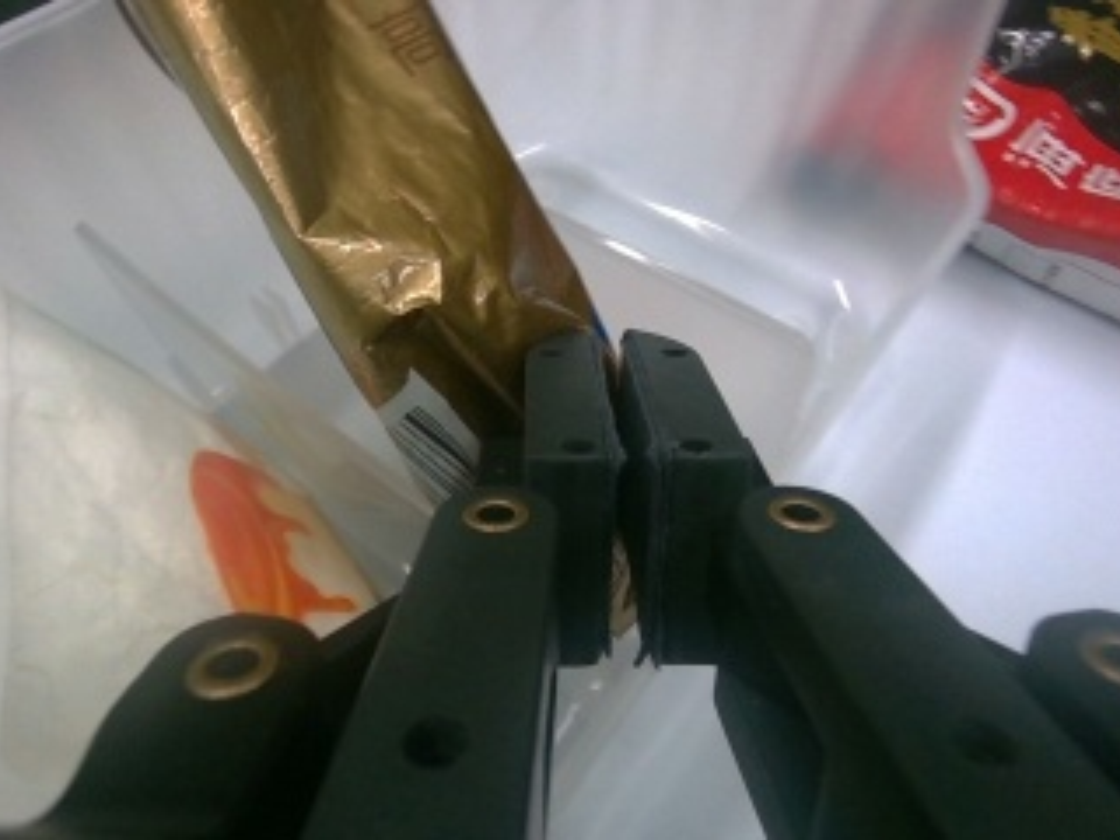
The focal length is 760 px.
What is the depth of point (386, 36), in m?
0.093
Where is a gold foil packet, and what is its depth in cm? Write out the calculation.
Position in the image: (376, 190)
Edge pixels: (280, 250), (491, 119)
Span in the image = sqrt((491 - 280)^2 + (250 - 119)^2) = 248 px
True span ≈ 3.2 cm
Distance from the camera = focal length * true span / span in the image = 760 * 3.2 / 248 = 9.8 cm
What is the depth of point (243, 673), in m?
0.060
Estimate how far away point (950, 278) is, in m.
0.218
